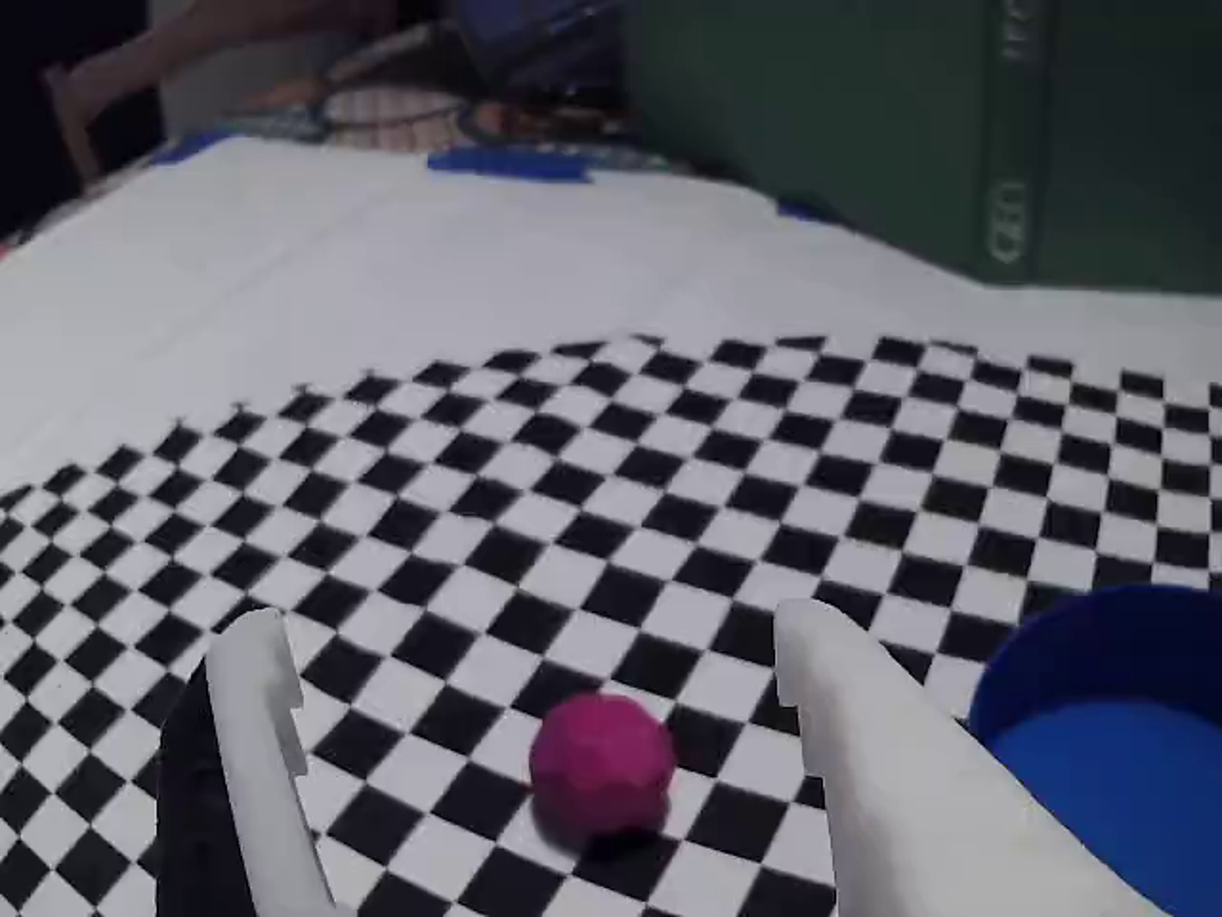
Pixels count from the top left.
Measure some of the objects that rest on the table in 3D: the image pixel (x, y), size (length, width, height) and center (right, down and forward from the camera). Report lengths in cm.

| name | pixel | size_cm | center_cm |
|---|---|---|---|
| magenta ball | [598, 765] | [3.1, 2.5, 3.1] | [-0.2, 7.5, 23.2] |

